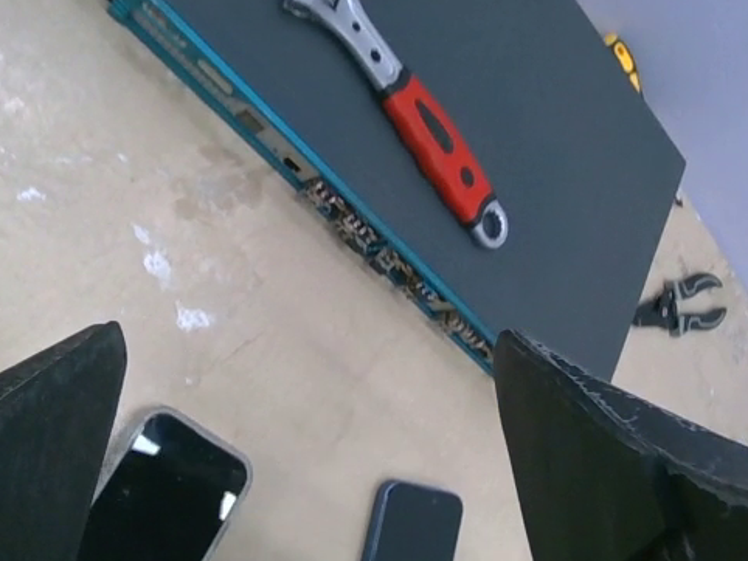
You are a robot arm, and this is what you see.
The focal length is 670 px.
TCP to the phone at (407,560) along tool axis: 4.7 cm
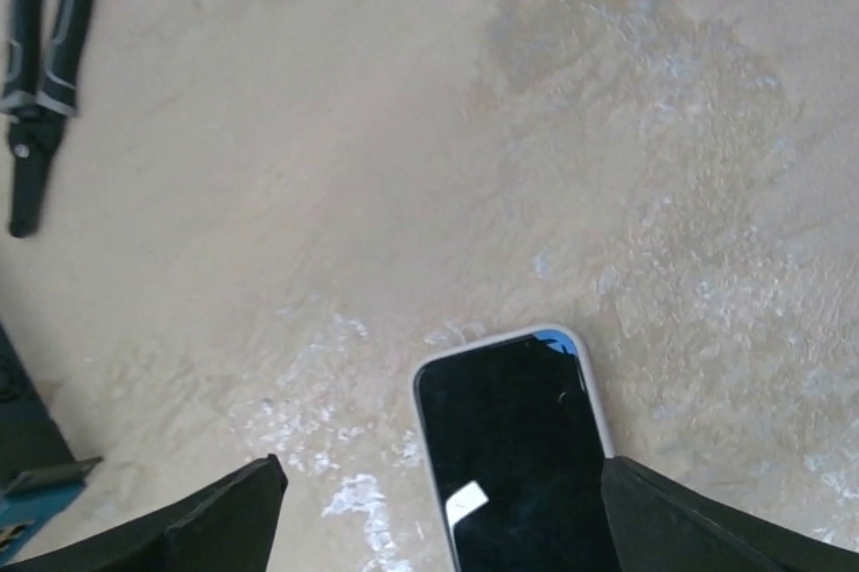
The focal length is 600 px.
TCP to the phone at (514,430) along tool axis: 5.1 cm
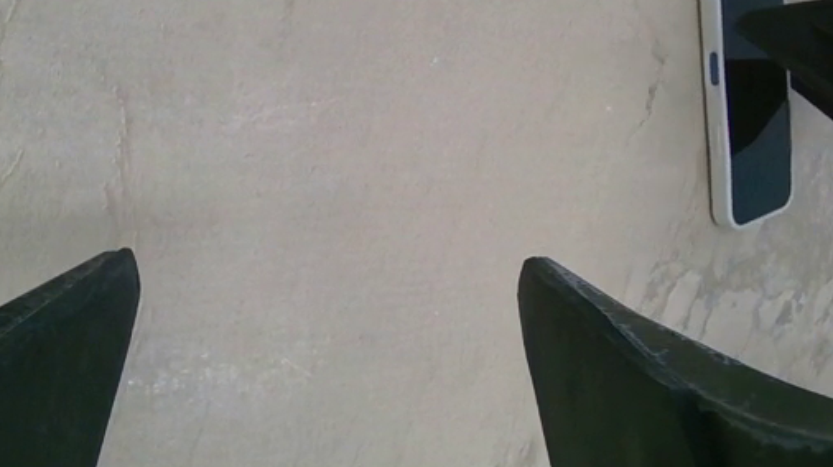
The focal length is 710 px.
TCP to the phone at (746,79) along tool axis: 23.1 cm
